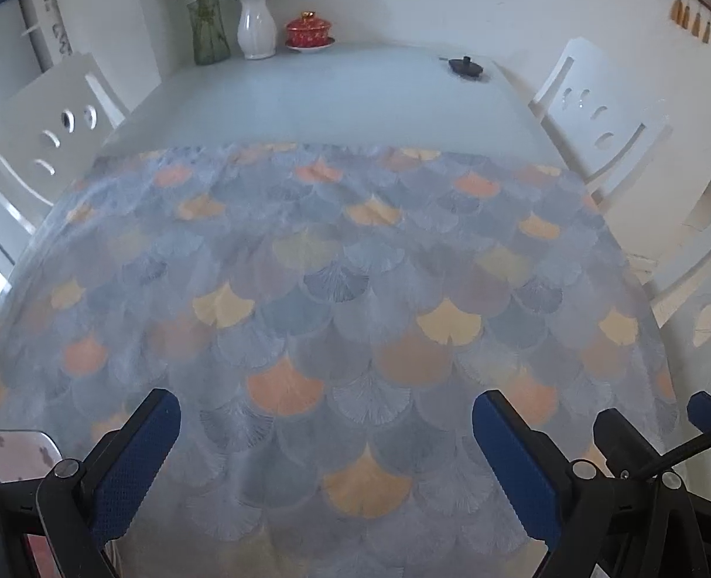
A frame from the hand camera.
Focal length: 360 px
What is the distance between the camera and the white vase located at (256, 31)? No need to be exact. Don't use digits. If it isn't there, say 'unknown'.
six hundred twenty-seven millimetres
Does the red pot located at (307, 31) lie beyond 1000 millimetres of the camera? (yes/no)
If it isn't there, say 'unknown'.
no
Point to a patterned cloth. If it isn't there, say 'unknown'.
(321, 274)
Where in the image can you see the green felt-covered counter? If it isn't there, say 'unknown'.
unknown
